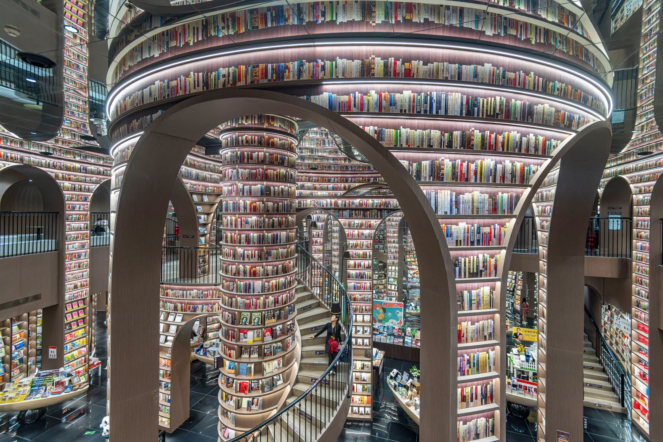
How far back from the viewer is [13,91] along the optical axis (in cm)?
415

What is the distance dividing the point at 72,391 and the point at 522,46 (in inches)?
410

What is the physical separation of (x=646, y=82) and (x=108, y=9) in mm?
6225

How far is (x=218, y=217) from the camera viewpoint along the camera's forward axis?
609 inches

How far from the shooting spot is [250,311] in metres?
5.12

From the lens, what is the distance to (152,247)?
3.35 metres

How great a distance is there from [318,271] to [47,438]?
30.9 feet

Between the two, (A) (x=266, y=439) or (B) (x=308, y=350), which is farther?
(B) (x=308, y=350)

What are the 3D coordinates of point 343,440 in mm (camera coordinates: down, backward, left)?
(4834, -6746, -273)

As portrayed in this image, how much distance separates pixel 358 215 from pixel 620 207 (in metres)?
7.18

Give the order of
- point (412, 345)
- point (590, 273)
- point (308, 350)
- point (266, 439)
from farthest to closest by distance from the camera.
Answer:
point (412, 345) > point (590, 273) > point (308, 350) > point (266, 439)

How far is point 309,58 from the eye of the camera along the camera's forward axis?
2342mm

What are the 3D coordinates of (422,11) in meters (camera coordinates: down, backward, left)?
(-1.56, -2.30, -0.68)

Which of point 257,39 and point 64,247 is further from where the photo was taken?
point 64,247

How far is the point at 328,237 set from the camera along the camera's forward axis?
1747cm

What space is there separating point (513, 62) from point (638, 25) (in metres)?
1.49

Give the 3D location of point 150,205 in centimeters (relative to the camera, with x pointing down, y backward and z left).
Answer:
(-16, -323, 190)

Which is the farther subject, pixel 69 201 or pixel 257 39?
pixel 69 201

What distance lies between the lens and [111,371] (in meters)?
3.06

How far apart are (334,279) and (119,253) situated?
3.92 meters

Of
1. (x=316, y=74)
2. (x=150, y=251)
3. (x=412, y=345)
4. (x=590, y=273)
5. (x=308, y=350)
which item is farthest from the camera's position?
(x=412, y=345)

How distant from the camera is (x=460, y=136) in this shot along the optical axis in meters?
2.57

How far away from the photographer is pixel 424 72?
7.87 feet
